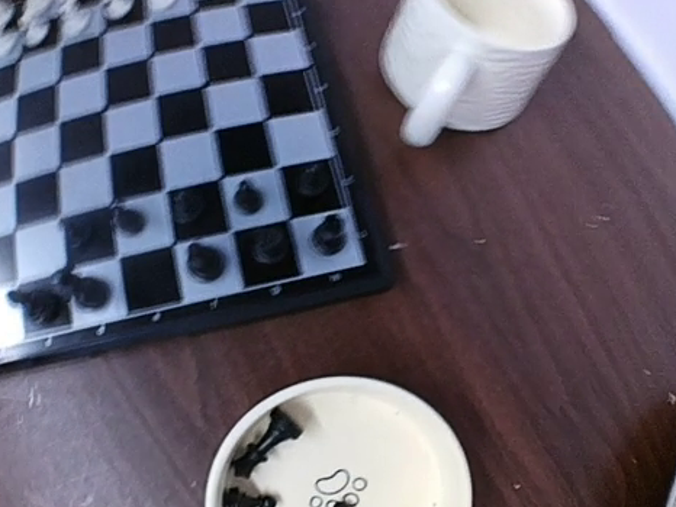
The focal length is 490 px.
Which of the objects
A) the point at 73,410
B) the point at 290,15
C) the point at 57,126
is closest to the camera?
the point at 73,410

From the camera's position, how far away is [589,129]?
32.8 centimetres

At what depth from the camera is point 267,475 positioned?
23.0cm

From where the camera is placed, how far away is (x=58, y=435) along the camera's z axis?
0.230 m

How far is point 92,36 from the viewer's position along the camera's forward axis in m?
0.281

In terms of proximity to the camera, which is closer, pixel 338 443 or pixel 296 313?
pixel 338 443

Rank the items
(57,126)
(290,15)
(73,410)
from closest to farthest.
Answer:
(73,410)
(57,126)
(290,15)

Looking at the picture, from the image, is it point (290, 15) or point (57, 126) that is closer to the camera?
point (57, 126)

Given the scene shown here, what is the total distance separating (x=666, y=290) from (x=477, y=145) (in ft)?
0.575

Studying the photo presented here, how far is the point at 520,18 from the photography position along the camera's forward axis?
10.72 inches

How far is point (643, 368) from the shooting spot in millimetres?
283

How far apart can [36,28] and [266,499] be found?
1.094 ft

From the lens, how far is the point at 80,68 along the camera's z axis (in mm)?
273

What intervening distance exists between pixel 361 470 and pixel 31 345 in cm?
18.9

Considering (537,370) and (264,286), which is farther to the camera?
(537,370)

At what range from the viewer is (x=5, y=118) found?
0.849ft

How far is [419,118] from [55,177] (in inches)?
8.21

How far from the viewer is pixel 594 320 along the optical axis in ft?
0.941

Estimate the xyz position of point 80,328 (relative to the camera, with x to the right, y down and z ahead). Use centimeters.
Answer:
(-13.5, 3.8, 23.2)

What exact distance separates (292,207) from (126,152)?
0.102 m

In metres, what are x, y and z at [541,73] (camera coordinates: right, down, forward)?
(0.119, -0.107, 0.260)

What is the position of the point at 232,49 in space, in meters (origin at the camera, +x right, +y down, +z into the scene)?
(-0.066, -0.129, 0.288)
